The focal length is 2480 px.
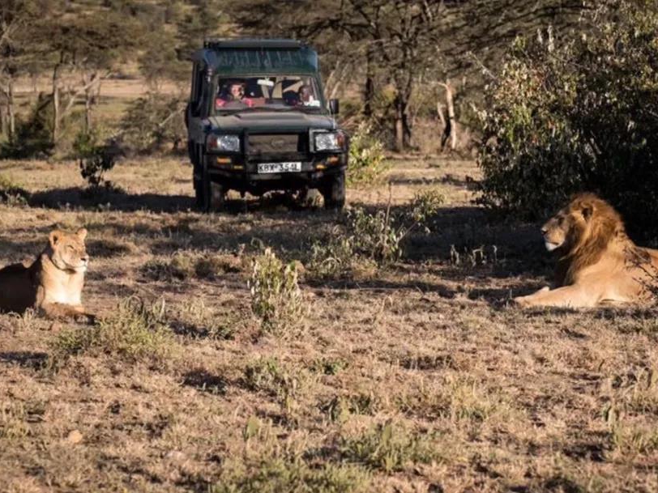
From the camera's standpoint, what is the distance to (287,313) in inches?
554

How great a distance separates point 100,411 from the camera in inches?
428

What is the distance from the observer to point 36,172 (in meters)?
42.7

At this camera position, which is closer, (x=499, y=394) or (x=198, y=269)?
(x=499, y=394)

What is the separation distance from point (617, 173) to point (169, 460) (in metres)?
10.5

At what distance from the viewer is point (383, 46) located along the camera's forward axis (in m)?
53.4

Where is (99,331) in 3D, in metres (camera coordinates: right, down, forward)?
(-1.20, 0.44, 12.97)

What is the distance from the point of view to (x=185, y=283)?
18.0 metres

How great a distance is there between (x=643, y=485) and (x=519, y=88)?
42.0ft

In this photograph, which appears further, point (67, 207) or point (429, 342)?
point (67, 207)

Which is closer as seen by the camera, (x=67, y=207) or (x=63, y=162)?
(x=67, y=207)

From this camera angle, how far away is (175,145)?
5916 centimetres

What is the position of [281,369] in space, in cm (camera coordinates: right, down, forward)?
(-23, 59, 1190)

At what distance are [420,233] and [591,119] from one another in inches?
135

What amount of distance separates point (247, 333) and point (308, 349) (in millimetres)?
757

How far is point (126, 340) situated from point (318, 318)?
94.0 inches

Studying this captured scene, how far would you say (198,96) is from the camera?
2897 cm

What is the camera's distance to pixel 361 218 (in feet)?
65.3

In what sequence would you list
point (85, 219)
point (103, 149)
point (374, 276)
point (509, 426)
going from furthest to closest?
point (103, 149) > point (85, 219) > point (374, 276) > point (509, 426)

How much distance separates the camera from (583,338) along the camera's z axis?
44.9 feet

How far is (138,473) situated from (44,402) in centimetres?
191

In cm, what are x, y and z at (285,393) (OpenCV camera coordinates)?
(-20, 67, 1134)

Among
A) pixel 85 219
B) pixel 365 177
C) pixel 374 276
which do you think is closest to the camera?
pixel 374 276
